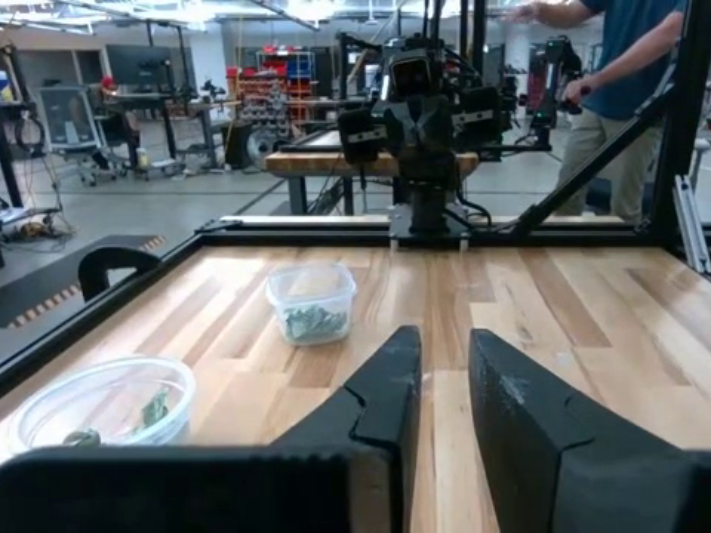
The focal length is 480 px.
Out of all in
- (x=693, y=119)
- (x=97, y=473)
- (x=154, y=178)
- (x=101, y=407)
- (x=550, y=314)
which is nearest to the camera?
(x=97, y=473)

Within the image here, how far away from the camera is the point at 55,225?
3.80 m

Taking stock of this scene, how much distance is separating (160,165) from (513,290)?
473.9cm

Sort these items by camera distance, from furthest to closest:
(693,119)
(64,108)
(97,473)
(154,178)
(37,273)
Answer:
1. (154,178)
2. (64,108)
3. (37,273)
4. (693,119)
5. (97,473)

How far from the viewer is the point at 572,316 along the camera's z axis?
0.52 meters

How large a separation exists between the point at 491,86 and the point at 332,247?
1.173ft

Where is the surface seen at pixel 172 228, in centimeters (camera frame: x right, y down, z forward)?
(-121.3, -25.2, 335.9)

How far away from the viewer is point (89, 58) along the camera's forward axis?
182.73 inches

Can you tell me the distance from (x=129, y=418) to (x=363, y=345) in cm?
20.9

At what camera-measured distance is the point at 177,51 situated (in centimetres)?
470.3

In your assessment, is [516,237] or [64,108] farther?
[64,108]

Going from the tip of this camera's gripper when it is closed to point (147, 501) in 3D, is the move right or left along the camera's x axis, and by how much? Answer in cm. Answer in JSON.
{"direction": "left", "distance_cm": 3.7}

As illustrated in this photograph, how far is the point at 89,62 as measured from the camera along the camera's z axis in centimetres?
465.1

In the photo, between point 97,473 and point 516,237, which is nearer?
point 97,473

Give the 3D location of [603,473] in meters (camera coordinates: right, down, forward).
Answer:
(0.025, 0.021, 0.046)

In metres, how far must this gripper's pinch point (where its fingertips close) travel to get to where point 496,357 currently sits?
0.02

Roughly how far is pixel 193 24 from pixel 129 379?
4.98 metres

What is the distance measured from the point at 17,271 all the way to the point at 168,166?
6.527 ft

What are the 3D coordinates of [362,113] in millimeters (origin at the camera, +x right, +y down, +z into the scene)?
(9, -181, 572)

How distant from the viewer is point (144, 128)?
498.5 centimetres

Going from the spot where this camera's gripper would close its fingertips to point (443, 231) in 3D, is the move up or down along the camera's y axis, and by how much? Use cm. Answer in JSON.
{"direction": "up", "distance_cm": 7.5}

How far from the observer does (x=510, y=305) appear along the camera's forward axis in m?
0.55

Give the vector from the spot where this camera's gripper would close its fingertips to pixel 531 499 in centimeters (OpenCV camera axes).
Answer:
(0.3, 1.3, -4.3)

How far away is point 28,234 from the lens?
12.135ft

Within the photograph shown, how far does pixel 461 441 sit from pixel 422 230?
1.500 feet

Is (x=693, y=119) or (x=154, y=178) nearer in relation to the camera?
(x=693, y=119)

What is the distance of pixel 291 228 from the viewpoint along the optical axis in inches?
33.50
